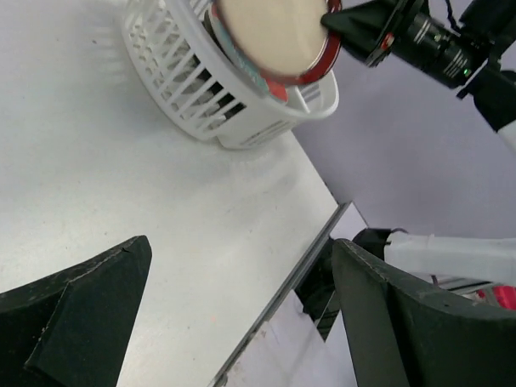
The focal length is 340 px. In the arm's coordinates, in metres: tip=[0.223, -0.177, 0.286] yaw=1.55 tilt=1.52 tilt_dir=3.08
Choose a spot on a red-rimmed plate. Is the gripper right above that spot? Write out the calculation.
Red-rimmed plate: pixel (324, 63)
Spot straight below the gripper: (50, 345)
Error right in the picture ≈ 0.143 m
Error up in the picture ≈ 0.324 m
Picture right, in the arm's axes = (cos(yaw), sin(yaw)) = (cos(1.55), sin(1.55)) = (0.021, 1.000)
Picture up, in the arm's axes = (-sin(yaw), cos(yaw)) = (-1.000, 0.021)
Move = error right × picture right + error up × picture up = 0.143 × (0.021, 1.000) + 0.324 × (-1.000, 0.021) = (-0.321, 0.150) m
Goal = tip + move = (0.223, -0.177) + (-0.321, 0.150) = (-0.098, -0.027) m
Distance to move = √((-0.321)² + 0.150²) = 0.354 m
Lined up (within 0.02 m)? 0.354 ≥ 0.02, so no
